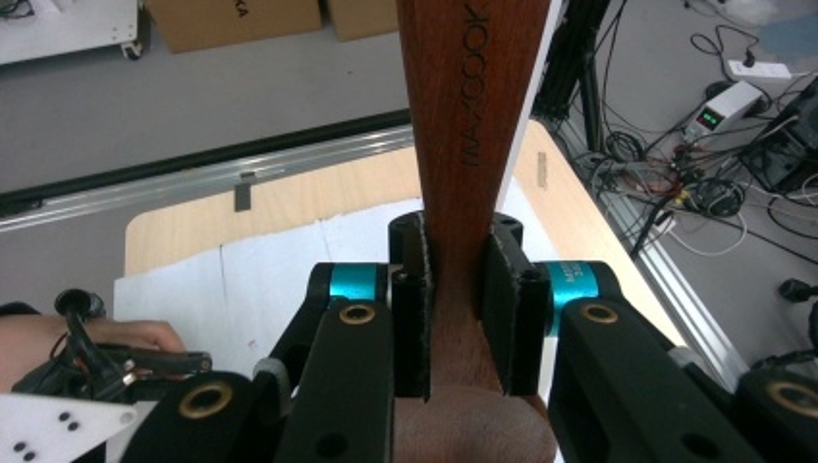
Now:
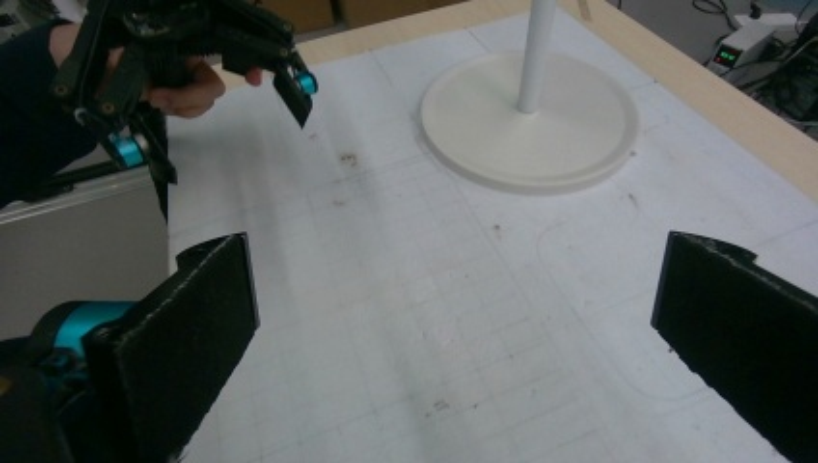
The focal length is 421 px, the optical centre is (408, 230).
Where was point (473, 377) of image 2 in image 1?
out of view
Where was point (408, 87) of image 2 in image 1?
hidden
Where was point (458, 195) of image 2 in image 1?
hidden
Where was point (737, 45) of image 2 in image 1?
[721, 109]
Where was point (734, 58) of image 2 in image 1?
[715, 122]
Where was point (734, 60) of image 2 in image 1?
[715, 124]
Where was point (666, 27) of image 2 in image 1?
[660, 66]
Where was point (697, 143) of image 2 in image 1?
hidden
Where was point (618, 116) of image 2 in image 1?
hidden
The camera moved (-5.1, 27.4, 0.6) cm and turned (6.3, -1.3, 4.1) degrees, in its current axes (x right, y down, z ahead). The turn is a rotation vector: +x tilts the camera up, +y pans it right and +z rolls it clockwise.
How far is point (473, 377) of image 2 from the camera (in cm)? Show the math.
Match in image 1: out of view, so can't triangulate
Depth by eye ≈ 26.9 cm
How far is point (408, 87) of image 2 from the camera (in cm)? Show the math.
Match in image 1: hidden, so can't triangulate
Depth by eye ≈ 46.3 cm
